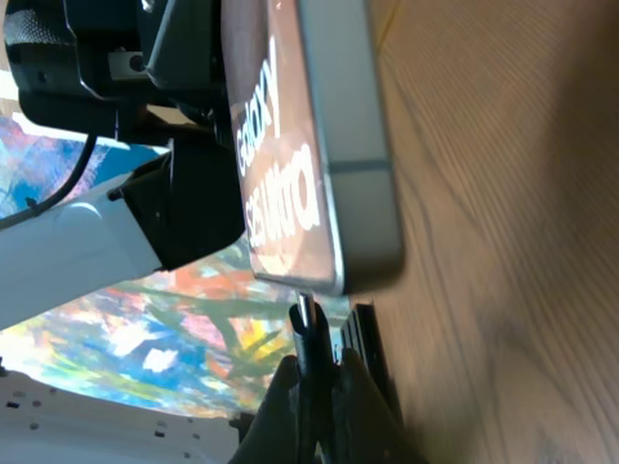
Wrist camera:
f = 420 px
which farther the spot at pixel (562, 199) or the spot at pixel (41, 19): spot at pixel (562, 199)
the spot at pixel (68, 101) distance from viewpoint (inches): 8.4
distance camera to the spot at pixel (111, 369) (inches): 50.5
